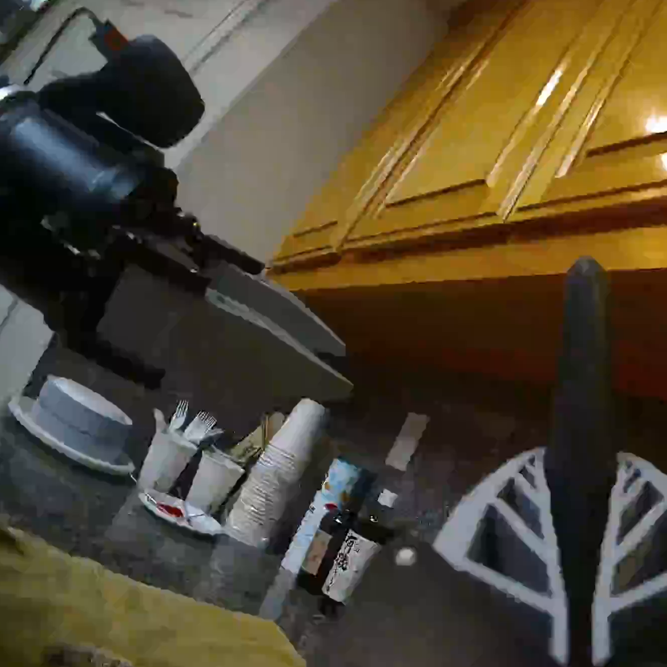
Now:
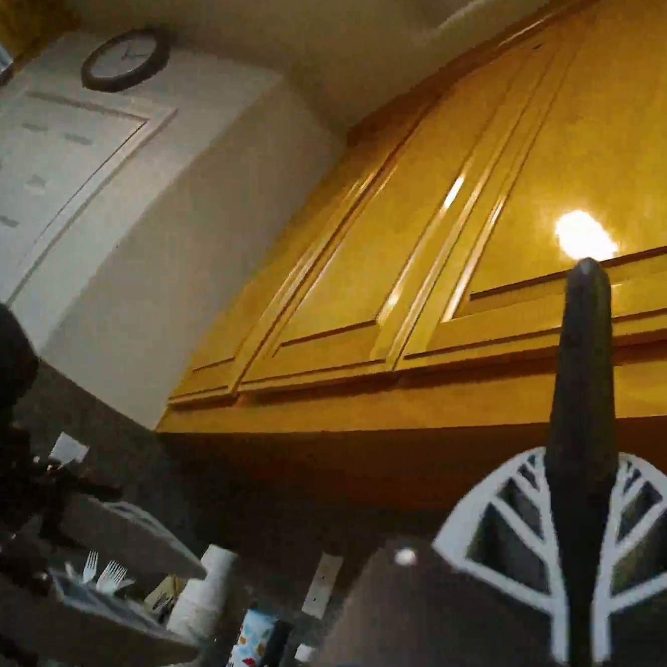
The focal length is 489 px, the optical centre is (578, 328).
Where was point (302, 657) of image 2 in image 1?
[384, 501]
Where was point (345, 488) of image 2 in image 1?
[438, 350]
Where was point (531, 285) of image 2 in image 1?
[653, 141]
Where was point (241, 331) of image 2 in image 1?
[345, 198]
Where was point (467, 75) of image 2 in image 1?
out of view
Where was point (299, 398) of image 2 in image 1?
[406, 253]
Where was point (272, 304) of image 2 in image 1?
[376, 172]
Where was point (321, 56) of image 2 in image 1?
out of view
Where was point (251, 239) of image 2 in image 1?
[352, 115]
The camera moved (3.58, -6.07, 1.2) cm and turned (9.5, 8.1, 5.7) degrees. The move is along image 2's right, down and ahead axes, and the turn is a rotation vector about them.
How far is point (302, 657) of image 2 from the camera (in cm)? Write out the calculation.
Match in image 1: (384, 501)
Lens distortion: too large to triangulate
Estimated depth ≈ 63.4 cm
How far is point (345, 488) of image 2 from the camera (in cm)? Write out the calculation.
Match in image 1: (438, 350)
Lens distortion: too large to triangulate
Estimated depth ≈ 79.2 cm
